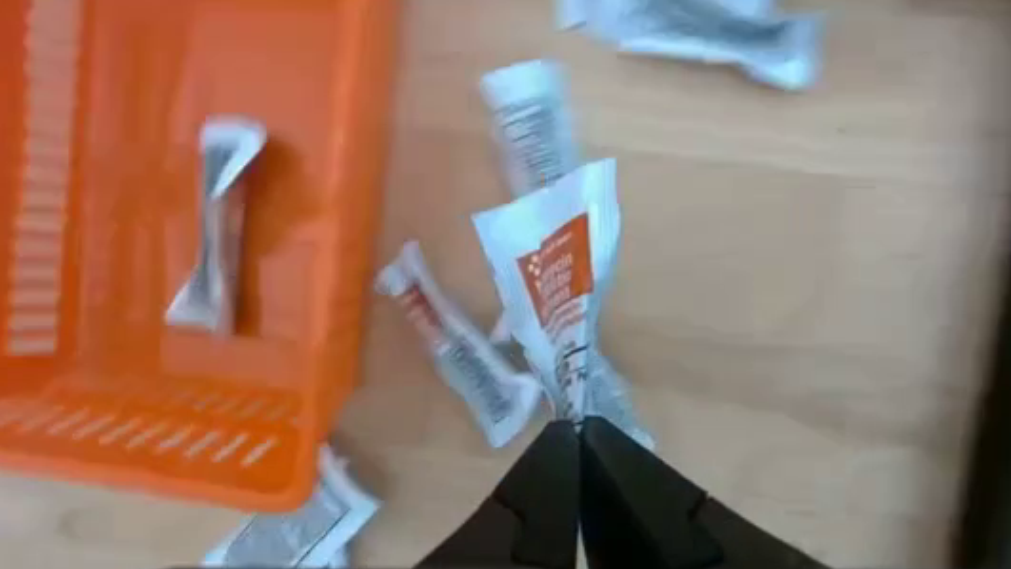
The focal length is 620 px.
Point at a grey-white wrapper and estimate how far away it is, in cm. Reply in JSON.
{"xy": [692, 23], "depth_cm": 16.0}
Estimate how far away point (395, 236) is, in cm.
17.7
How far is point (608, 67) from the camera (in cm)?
16.9
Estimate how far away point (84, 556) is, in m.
0.194
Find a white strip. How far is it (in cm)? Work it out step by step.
Pixel: (524, 124)
Edge pixels: (495, 135), (570, 113)
Apparent size = √((570 − 495)² + (135 − 113)²) = 78 px
True size ≈ 2.2 cm
Distance from the camera = focal length × true size / apparent size = 620 × 2.2 / 78 = 17.5 cm
